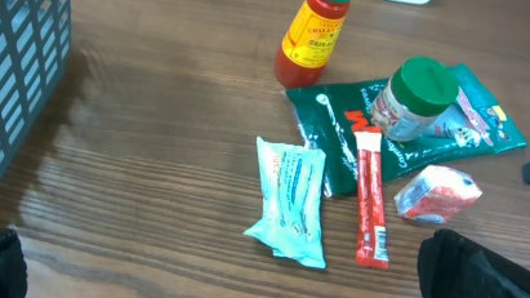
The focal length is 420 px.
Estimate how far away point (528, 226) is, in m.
0.47
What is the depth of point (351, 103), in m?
0.51
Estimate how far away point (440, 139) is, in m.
0.51
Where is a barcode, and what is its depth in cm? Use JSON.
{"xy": [379, 230], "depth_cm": 42.4}
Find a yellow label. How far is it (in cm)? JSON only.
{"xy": [308, 43], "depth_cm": 46.8}
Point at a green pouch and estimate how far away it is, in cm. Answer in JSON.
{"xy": [475, 132], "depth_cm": 51.9}
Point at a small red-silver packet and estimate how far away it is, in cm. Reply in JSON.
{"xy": [440, 192], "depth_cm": 39.8}
